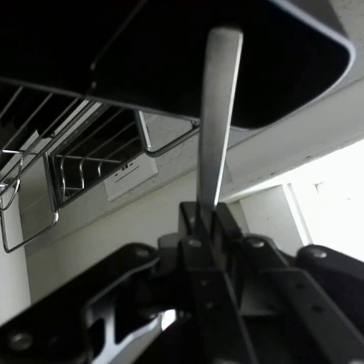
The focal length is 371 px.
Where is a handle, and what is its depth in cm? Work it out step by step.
Location: (218, 95)
Edge pixels: (201, 115), (230, 120)
Size in pixels = sqrt((230 - 201)^2 + (120 - 115)^2) = 29 px
Actual size: about 1.1 cm
Distance from the camera = focal length * actual size / size in pixels = 371 * 1.1 / 29 = 14.1 cm
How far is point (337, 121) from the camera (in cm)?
36.8
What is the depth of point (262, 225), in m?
0.447
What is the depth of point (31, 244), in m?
0.842
